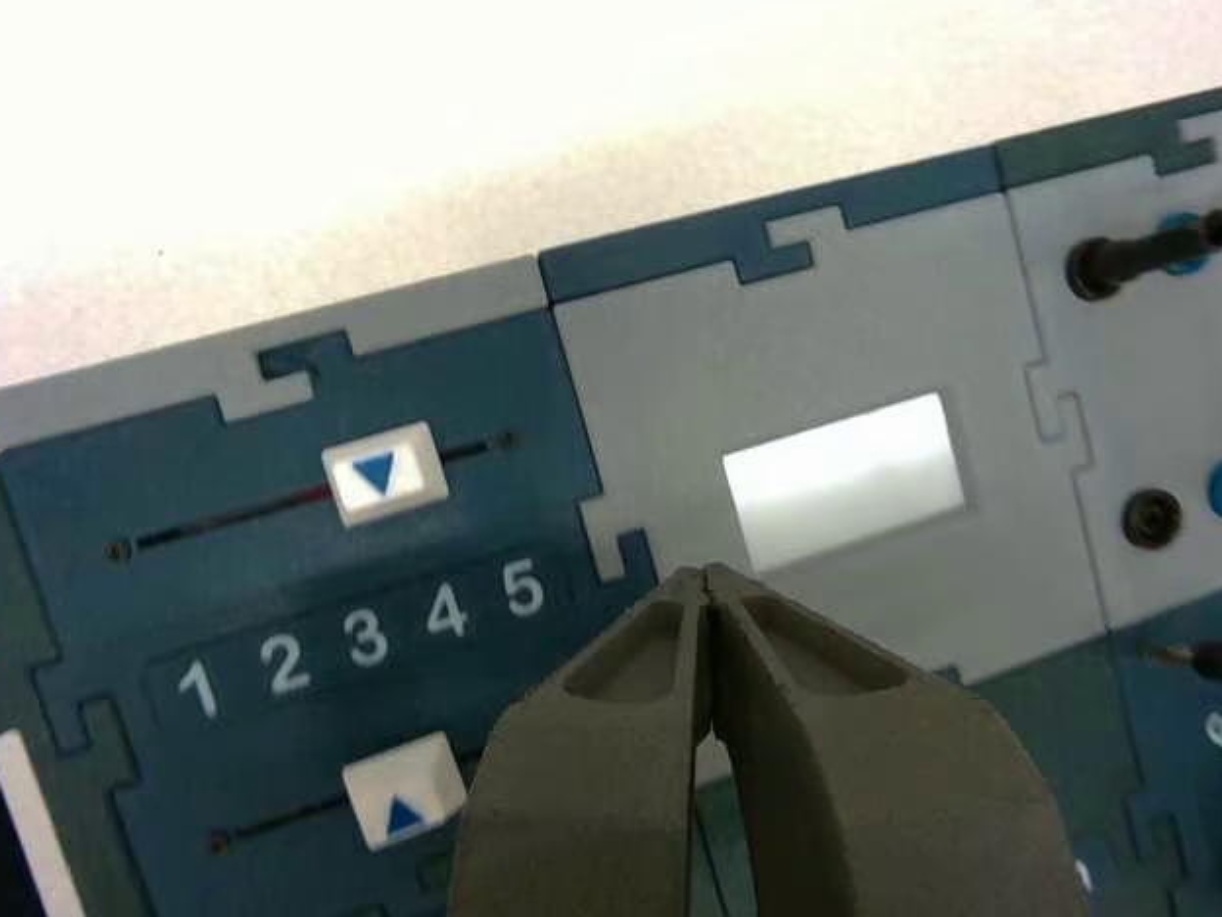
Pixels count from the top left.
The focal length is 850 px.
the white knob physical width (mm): 19
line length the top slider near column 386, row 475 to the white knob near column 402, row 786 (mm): 54
